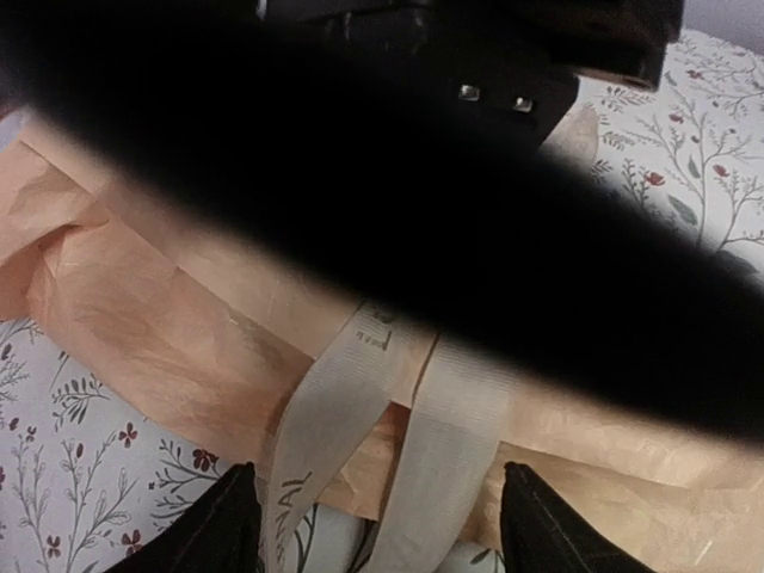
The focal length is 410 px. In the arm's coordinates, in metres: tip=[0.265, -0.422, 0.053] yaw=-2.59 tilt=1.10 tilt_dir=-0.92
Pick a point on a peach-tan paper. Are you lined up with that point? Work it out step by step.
Peach-tan paper: at (199, 328)
Going straight down, the gripper lands at: (390, 494)
Error right in the image ≈ -0.078 m
Error up in the image ≈ 0.063 m
Image right, in the arm's axes = (cos(yaw), sin(yaw)) = (cos(-2.59), sin(-2.59)) = (-0.852, -0.524)
Image up, in the arm's axes = (-sin(yaw), cos(yaw)) = (0.524, -0.852)
Move = error right × image right + error up × image up = -0.078 × (-0.852, -0.524) + 0.063 × (0.524, -0.852) = (0.099, -0.013) m
Target = tip + move = (0.265, -0.422) + (0.099, -0.013) = (0.364, -0.435) m
Length of the move = √(0.099² + (-0.013)²) = 0.100 m
Lined up (within 0.02 m)? 0.100 ≥ 0.02, so no
